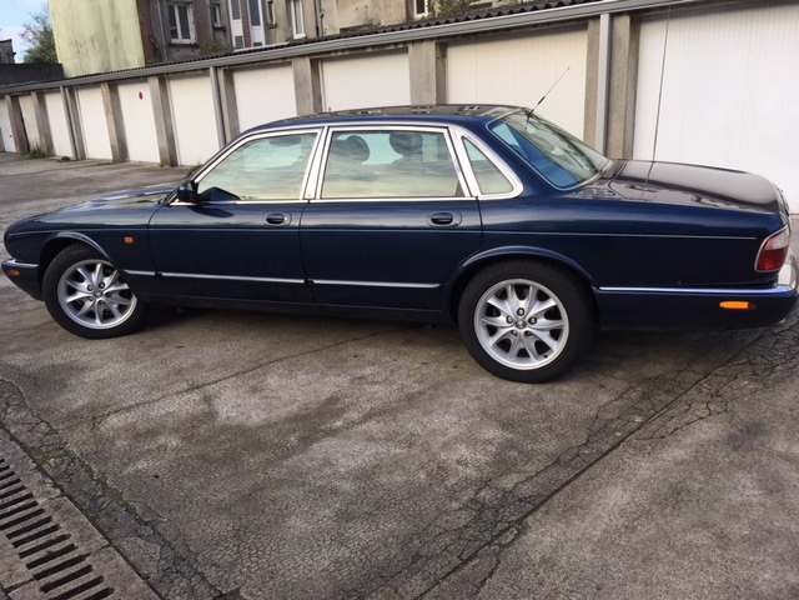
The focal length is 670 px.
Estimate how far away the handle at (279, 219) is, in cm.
358.0
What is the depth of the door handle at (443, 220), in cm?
321.6
